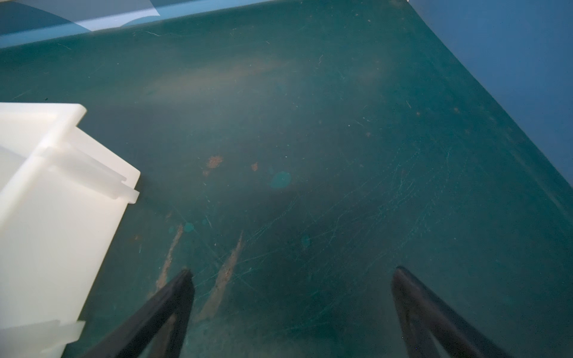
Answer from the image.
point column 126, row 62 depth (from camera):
29.0 centimetres.
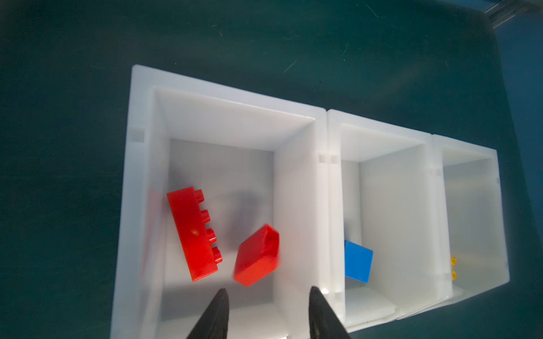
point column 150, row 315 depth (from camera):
11.7 centimetres.
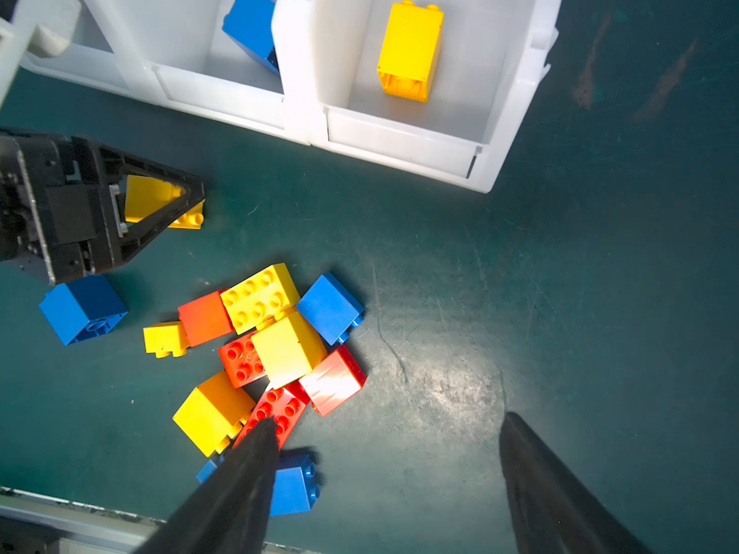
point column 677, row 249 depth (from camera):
19.7 centimetres.
